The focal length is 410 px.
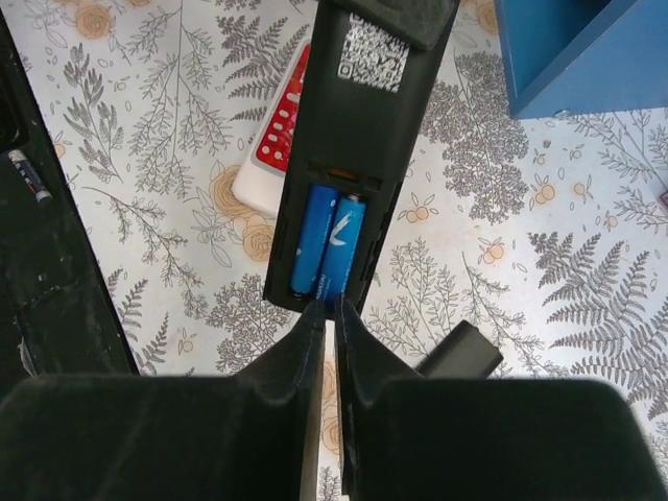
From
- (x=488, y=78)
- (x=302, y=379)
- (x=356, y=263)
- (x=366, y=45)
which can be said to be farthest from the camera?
(x=488, y=78)

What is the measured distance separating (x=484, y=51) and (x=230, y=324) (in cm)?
27.9

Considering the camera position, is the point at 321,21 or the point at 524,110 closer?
the point at 321,21

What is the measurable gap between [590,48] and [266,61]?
0.694 ft

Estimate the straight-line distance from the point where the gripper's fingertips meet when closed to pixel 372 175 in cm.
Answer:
5.0

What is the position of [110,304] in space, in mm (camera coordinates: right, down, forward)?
(-162, 36, 294)

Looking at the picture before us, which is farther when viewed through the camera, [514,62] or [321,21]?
[514,62]

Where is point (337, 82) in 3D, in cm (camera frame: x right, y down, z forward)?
(0.1, -5.1, 12.1)

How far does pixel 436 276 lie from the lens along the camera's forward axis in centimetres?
29.5

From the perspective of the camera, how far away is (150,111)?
0.995 feet

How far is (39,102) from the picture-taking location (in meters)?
0.303

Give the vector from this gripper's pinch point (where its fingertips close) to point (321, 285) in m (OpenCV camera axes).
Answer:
(-0.003, -0.008, 0.004)

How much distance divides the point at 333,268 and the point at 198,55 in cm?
24.4

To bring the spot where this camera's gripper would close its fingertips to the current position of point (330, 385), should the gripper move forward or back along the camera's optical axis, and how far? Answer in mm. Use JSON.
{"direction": "back", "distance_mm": 42}

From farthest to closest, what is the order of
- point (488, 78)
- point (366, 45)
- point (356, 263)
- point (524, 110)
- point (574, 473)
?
point (488, 78) > point (524, 110) > point (356, 263) > point (366, 45) > point (574, 473)

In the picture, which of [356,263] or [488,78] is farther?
[488,78]

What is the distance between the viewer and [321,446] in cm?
28.5

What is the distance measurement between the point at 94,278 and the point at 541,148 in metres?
0.342

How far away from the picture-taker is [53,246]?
0.296 m

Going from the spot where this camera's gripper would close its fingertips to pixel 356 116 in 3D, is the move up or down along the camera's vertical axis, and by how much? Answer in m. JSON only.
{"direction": "up", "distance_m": 0.061}

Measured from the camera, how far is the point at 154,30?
0.309 m

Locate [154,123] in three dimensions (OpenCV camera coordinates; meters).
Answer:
(-0.133, -0.098, 0.302)

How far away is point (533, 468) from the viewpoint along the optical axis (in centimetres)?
3.0

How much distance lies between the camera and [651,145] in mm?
305

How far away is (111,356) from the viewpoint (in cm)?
29.1

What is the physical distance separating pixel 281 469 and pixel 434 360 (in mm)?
251

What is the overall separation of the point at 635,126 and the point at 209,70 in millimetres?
324
